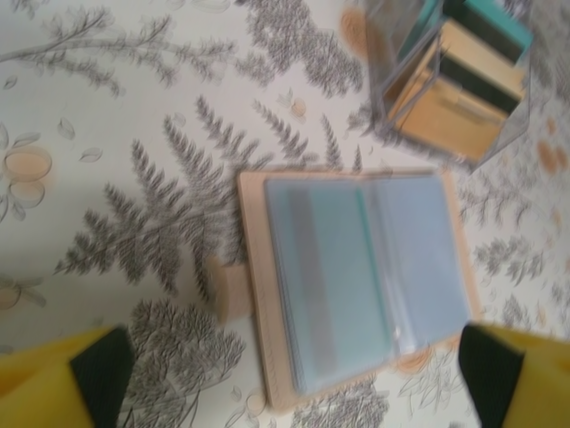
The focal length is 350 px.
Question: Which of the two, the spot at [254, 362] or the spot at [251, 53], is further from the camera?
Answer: spot at [251, 53]

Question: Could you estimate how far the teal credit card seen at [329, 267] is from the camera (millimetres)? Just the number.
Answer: 165

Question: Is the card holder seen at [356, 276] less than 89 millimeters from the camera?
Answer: No

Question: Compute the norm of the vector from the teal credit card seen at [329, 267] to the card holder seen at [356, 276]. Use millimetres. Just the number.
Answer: 17

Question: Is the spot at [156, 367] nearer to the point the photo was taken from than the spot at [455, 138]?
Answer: Yes

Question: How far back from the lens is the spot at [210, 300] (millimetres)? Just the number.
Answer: 139

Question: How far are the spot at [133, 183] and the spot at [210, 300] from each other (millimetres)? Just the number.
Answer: 55

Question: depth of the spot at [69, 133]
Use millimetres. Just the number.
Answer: 125

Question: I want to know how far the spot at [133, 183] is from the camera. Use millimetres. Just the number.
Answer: 133

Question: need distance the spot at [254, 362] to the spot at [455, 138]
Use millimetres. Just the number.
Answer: 195

